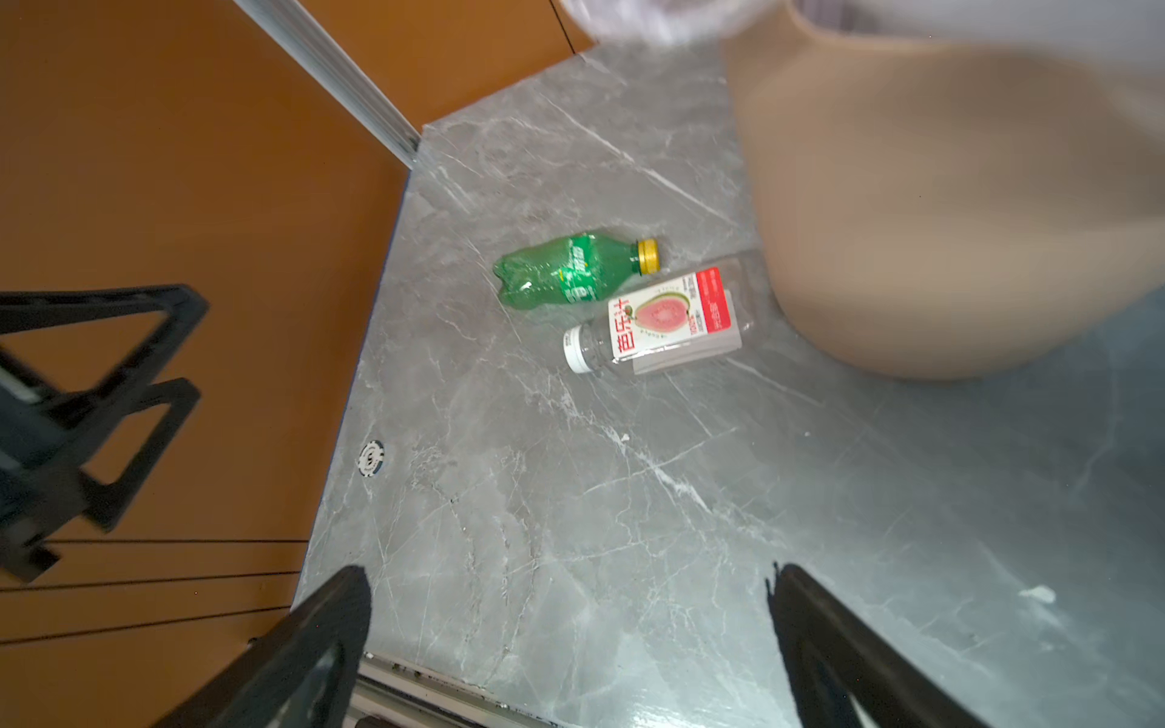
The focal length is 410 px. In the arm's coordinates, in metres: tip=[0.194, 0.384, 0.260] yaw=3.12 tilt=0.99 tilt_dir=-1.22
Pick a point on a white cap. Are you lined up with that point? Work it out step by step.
White cap: pixel (572, 342)
Going straight down, the gripper lands at: (732, 562)
Offset right in the image ≈ -0.099 m
Offset up in the image ≈ 0.164 m
Image right, in the arm's axes = (cos(yaw), sin(yaw)) = (cos(3.12), sin(3.12)) = (-1.000, 0.022)
Image up, in the arm's axes = (-sin(yaw), cos(yaw)) = (-0.022, -1.000)
Move = offset right * image right + offset up * image up = -0.099 * (-1.000, 0.022) + 0.164 * (-0.022, -1.000) = (0.095, -0.166) m
Target = tip + move = (0.194, 0.384) + (0.095, -0.166) = (0.289, 0.218) m
Distance to move = sqrt(0.095^2 + (-0.166)^2) = 0.191 m
Lined up (within 0.02 m)? 0.191 >= 0.02, so no
